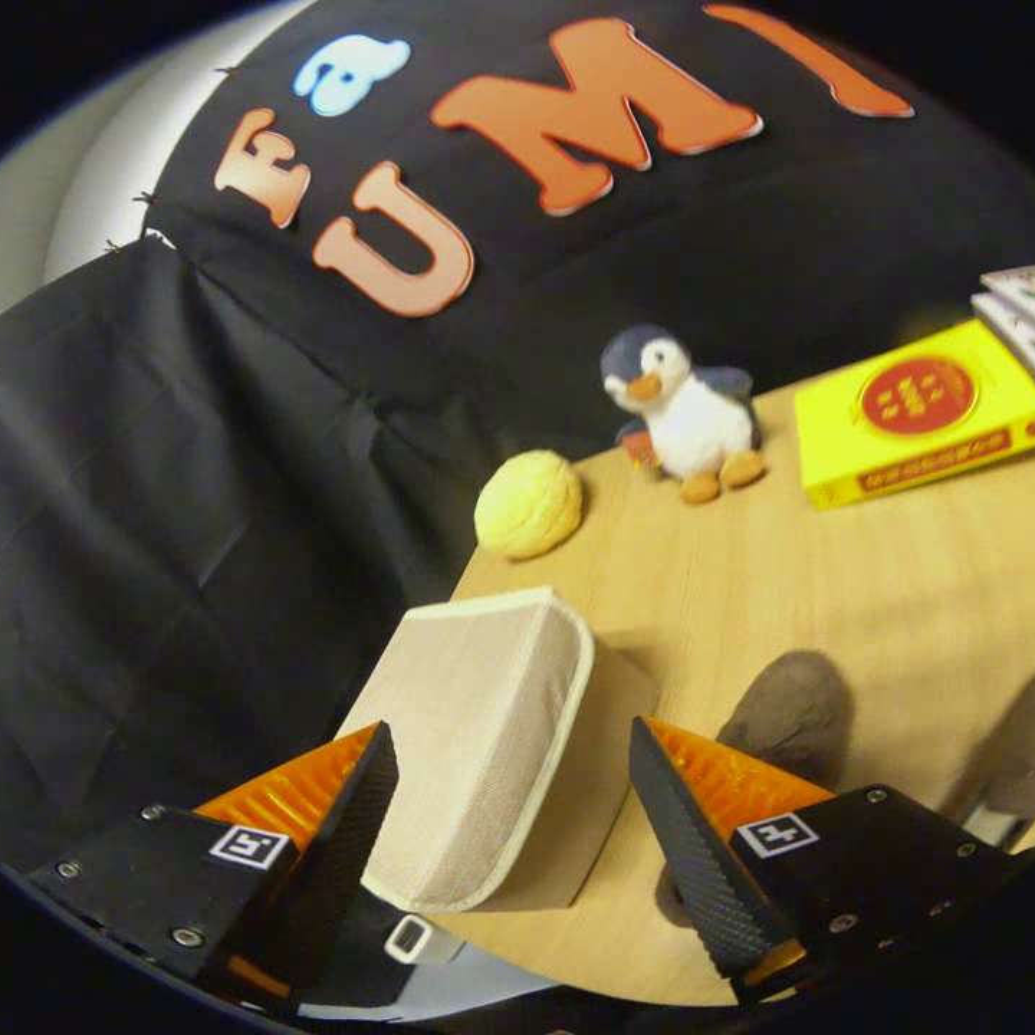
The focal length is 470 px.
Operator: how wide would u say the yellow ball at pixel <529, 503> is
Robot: 14.9cm
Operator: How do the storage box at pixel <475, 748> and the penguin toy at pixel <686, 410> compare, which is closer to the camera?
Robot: the storage box
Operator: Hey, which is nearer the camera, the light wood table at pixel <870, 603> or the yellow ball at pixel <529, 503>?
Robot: the light wood table
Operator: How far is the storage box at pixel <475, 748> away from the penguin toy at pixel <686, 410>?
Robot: 44.3cm
